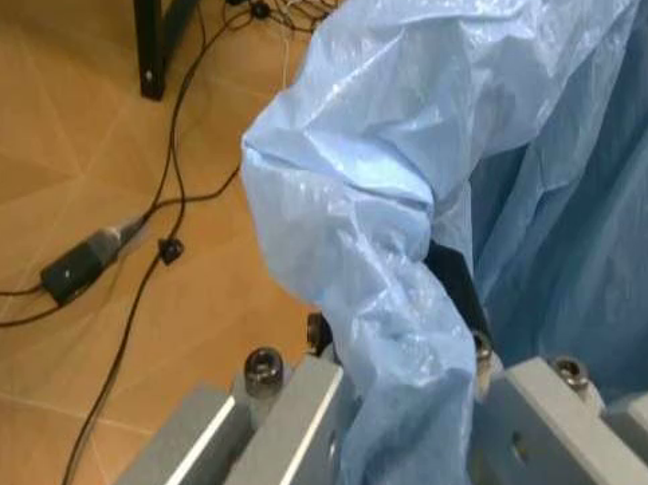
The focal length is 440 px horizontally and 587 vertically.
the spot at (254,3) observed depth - 148.2cm
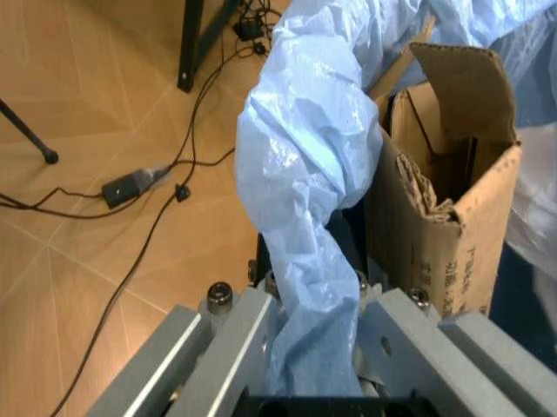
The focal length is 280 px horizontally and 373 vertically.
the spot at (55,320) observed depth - 67.6cm
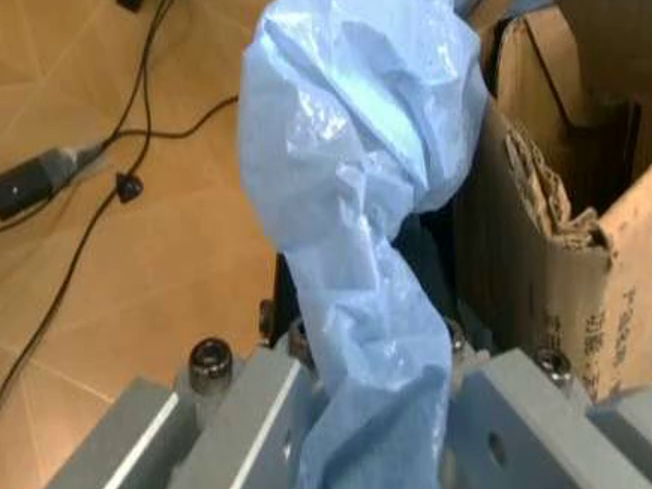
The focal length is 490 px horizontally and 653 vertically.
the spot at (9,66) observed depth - 92.4cm
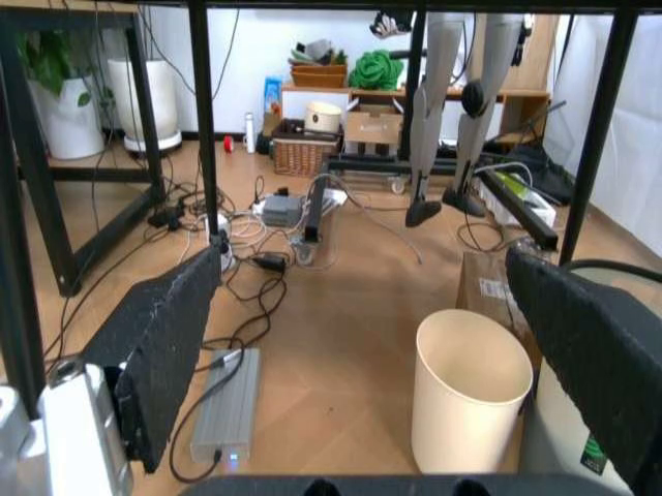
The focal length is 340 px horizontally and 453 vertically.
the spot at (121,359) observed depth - 7.0cm
